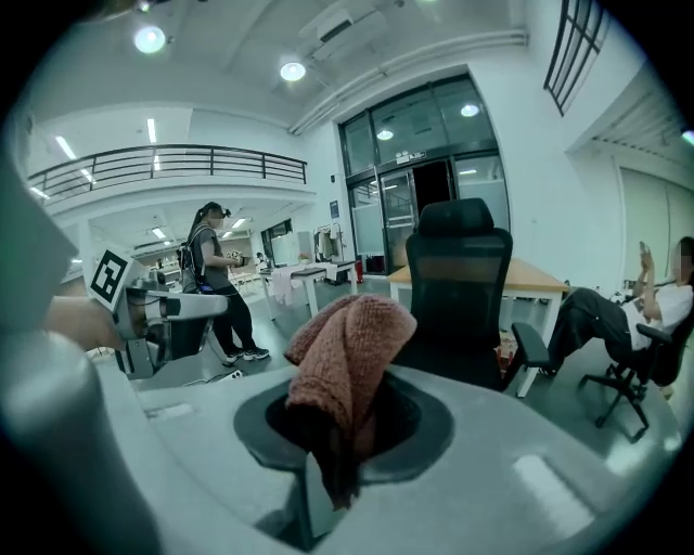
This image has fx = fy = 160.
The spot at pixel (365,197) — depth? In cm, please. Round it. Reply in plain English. About 374 centimetres from the camera.
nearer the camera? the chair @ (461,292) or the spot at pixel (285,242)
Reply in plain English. Looks like the chair @ (461,292).
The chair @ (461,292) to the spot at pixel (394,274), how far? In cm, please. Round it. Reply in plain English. About 42 centimetres, straight-line.
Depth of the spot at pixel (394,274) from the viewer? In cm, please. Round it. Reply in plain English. It's roughly 101 centimetres from the lens.
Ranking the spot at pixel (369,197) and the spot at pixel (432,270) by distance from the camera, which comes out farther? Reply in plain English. The spot at pixel (369,197) is farther.
